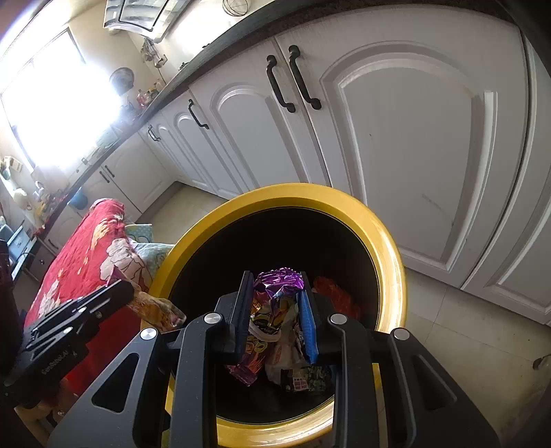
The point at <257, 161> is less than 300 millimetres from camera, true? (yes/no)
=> no
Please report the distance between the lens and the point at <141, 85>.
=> 1525 millimetres
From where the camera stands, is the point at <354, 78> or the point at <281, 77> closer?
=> the point at <354, 78>
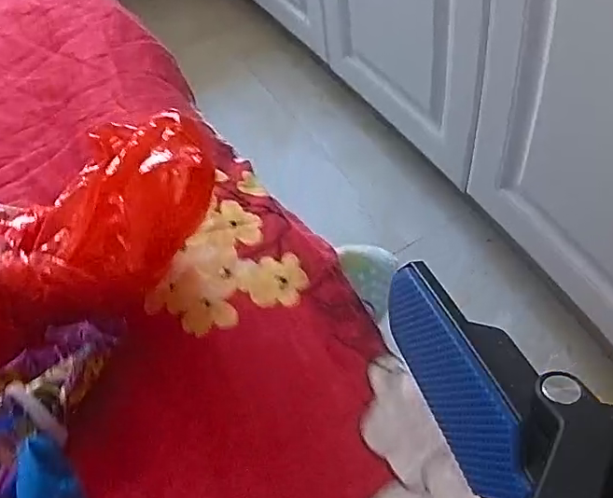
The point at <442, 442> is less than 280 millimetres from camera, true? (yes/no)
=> yes
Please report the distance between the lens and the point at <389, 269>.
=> 276 millimetres
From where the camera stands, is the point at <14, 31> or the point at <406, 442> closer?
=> the point at <406, 442>
